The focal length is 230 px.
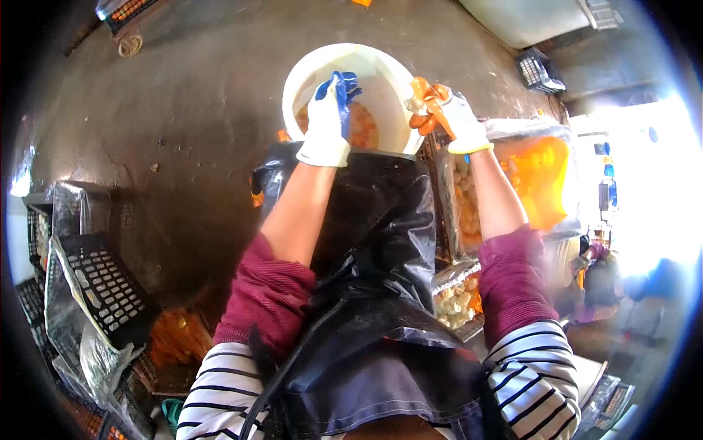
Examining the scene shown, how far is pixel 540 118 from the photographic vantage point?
120.9 centimetres

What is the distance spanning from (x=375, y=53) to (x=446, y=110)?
0.908 ft

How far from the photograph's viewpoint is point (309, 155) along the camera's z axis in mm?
277

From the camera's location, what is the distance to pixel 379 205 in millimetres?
341

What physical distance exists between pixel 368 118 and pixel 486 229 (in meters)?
0.559

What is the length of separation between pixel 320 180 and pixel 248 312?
179mm

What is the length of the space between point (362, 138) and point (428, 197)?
42.3cm

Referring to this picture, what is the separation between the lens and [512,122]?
49.5 centimetres

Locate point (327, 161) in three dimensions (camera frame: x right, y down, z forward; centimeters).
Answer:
(-3.3, -6.7, 28.2)

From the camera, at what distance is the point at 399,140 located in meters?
0.689

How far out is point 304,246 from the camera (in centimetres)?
27.6

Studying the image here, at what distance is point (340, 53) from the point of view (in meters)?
0.435

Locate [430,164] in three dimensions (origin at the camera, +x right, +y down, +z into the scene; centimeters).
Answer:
(23.0, -14.9, 63.5)

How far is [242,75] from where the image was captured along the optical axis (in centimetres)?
64.2

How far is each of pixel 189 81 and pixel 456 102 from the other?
93.9 centimetres

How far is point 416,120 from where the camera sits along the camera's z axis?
36.0 centimetres

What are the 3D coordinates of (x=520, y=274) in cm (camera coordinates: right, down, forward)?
(19.8, 7.1, 20.5)

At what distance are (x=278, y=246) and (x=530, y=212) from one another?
812 mm
